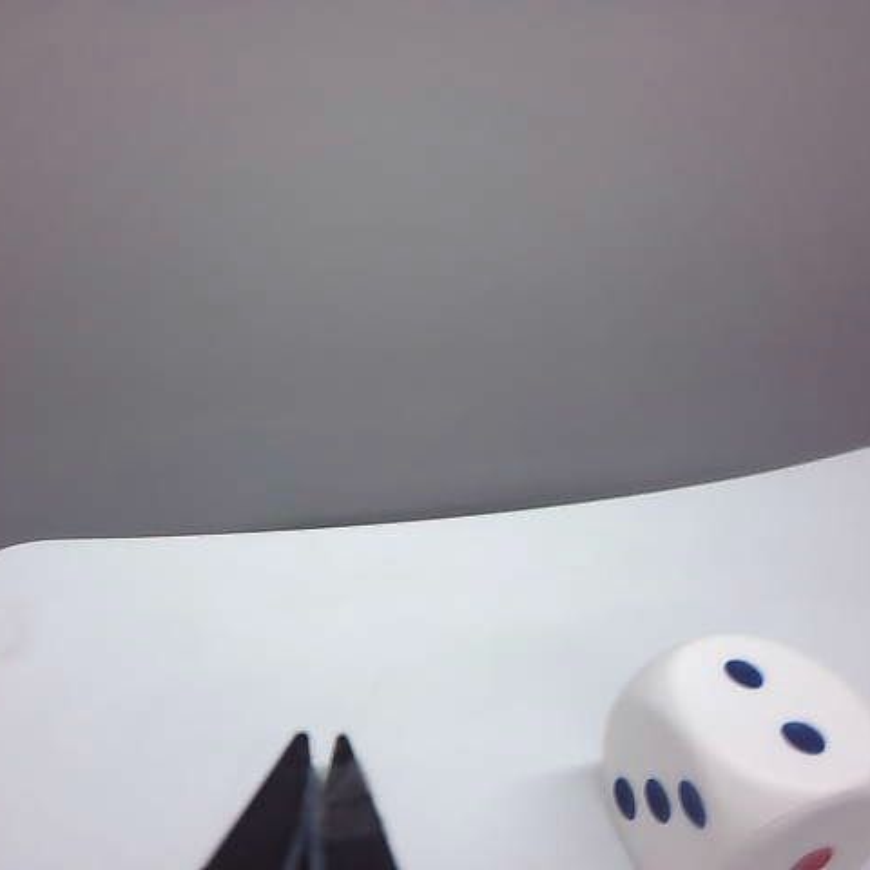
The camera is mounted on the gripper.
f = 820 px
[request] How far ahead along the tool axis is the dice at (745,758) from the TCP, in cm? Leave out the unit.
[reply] 13.3
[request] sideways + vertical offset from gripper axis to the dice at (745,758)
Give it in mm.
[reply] right 128 / down 157
